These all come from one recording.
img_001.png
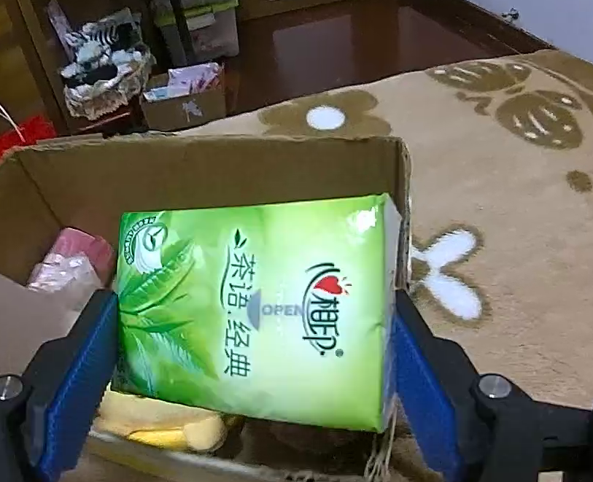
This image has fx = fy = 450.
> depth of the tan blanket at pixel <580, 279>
Approximately 244 millimeters.
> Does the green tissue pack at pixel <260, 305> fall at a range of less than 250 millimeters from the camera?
yes
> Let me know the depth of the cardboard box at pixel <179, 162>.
It's roughly 225 millimeters from the lens.
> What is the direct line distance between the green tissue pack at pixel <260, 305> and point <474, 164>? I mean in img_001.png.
Estimated: 284 millimeters.
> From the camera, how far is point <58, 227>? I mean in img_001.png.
Roughly 292 millimeters from the viewpoint.
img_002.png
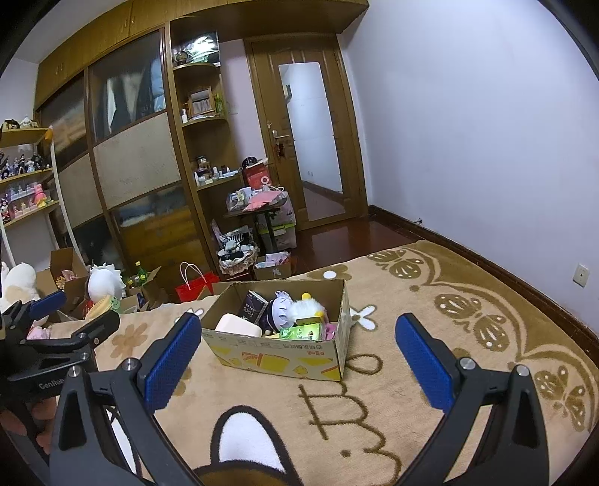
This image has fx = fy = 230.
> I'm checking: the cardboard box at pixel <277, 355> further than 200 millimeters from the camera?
yes
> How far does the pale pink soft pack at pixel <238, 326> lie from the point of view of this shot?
375 millimeters from the camera.
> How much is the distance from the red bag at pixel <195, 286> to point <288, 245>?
roughly 944 millimeters
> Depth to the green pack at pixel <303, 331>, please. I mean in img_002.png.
About 341 millimeters.
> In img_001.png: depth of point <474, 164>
About 331 millimeters.
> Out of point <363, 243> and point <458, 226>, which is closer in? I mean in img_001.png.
The closer one is point <363, 243>.
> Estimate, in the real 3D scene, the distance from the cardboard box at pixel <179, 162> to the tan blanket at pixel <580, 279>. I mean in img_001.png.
Roughly 251 millimeters in a straight line.
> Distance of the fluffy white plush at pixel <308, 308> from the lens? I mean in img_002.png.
About 369 millimeters from the camera.
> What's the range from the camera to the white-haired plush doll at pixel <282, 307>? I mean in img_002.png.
Looks like 415 millimeters.
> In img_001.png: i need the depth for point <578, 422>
It's roughly 73 millimeters from the lens.
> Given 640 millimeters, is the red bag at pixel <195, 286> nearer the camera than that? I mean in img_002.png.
no
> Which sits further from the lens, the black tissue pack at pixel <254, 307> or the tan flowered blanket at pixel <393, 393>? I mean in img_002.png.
The black tissue pack, I'd say.
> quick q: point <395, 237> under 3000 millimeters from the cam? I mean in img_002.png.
yes
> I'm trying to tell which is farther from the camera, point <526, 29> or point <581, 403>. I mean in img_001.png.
Farther: point <526, 29>
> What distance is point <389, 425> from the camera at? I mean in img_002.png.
Roughly 234 millimeters from the viewpoint.
